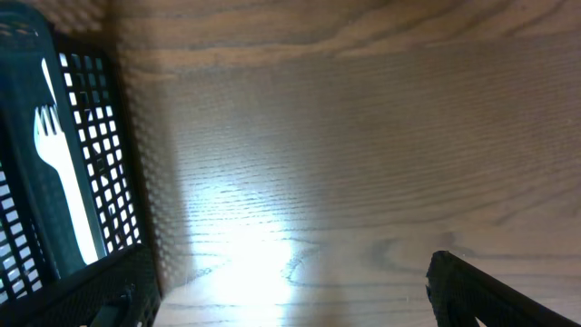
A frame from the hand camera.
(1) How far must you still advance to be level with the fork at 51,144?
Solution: I'd say 164 millimeters.
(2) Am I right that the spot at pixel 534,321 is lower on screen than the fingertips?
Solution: Yes.
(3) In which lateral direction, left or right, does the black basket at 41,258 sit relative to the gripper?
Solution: From what I can see, left.
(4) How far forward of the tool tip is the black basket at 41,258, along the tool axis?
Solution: That'd be 143 millimeters.
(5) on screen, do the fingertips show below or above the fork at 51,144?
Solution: The fingertips appear below the fork at 51,144 in the picture.
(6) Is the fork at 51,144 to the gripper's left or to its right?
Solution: Left!
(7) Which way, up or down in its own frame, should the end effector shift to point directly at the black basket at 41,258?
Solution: Go down.
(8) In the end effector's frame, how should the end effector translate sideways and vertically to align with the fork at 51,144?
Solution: Shift 207 millimeters left and 21 millimeters down.
